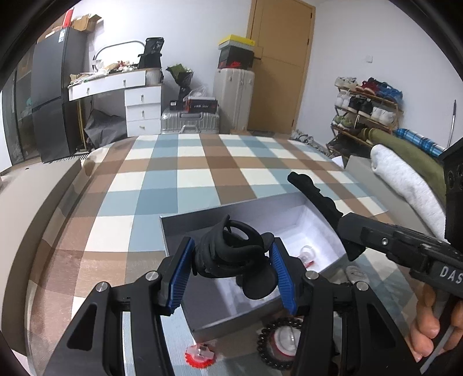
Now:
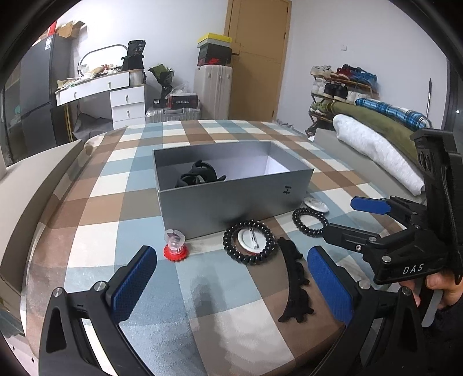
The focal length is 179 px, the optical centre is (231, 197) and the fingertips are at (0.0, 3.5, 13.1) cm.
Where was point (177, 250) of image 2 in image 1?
[203, 358]
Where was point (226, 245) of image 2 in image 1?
[260, 348]
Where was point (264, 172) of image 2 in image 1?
[298, 221]
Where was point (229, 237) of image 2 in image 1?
[264, 338]
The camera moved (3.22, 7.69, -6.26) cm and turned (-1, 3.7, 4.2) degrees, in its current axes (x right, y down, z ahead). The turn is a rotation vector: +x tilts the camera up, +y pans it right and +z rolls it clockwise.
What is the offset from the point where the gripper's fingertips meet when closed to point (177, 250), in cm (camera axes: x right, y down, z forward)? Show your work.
Same point in image 1: (203, 358)
Lens distortion: too large to triangulate
Estimated depth: about 15.6 cm
Right of the camera: about -5.1 cm
Down from the camera: about 4.9 cm
Offset = (right, down, depth) - fingertips = (-5.1, 4.9, 15.6) - (0.0, 3.5, 13.1) = (-5.1, 1.4, 2.5) cm
Would the fingertips close on that exact spot? no
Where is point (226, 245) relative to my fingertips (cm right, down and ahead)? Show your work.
Same point in image 1: (260, 348)
Lens distortion: too large to triangulate
Estimated depth: about 17.2 cm
Right of the camera = (x - centre x) * depth / focal length = (226 - 231) * 17.2 / 179 = -0.5 cm
Down from the camera = (y - centre y) * depth / focal length = (245 - 197) * 17.2 / 179 = 4.6 cm
Offset = (right, down, depth) - fingertips = (-0.5, 4.6, 17.2) - (0.0, 3.5, 13.1) = (-0.5, 1.1, 4.1) cm
Would the fingertips close on that exact spot? no
